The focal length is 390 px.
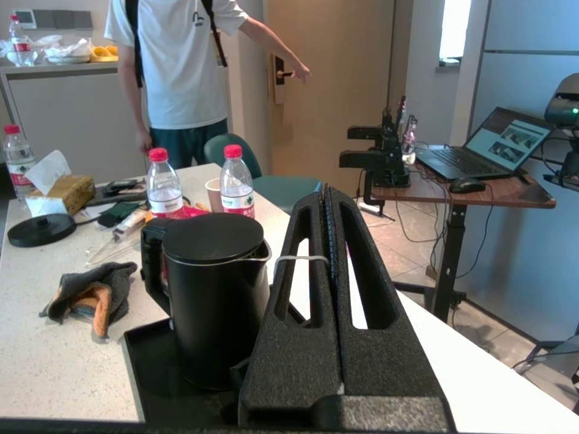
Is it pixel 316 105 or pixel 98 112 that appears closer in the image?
pixel 98 112

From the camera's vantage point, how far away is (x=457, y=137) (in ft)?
5.547

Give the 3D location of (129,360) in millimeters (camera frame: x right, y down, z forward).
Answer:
(-223, 199, 546)

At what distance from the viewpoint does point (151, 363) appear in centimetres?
53.1

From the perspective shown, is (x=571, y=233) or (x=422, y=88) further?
(x=422, y=88)

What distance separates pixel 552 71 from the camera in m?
1.294

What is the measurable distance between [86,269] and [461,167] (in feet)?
3.584

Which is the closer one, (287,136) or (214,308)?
(214,308)

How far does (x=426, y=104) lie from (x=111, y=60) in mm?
2345

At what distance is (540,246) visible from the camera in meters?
1.401

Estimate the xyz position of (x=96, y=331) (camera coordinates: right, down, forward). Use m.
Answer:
(-0.284, 0.168, 0.576)

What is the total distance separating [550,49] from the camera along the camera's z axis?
1.291 m

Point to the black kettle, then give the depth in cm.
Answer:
[214, 296], 43.4 cm

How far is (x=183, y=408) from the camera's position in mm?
465

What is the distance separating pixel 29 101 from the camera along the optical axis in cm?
179.9

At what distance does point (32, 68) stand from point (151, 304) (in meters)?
1.659

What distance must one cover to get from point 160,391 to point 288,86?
219.1 cm

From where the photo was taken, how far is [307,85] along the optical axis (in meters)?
2.478
